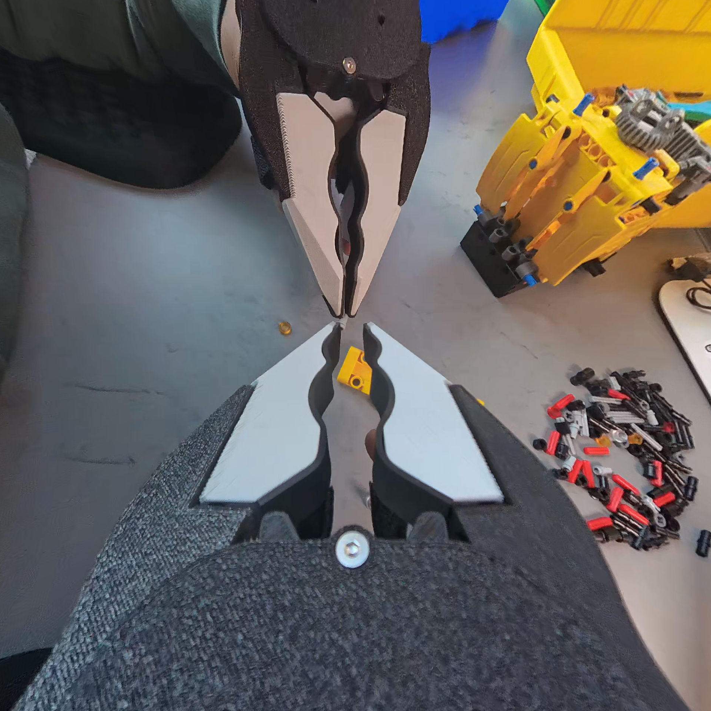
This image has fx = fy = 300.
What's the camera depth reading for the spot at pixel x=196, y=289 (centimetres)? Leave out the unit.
19.7

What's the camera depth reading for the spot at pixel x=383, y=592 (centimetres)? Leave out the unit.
4.6

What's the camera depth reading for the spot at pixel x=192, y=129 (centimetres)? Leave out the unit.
22.1

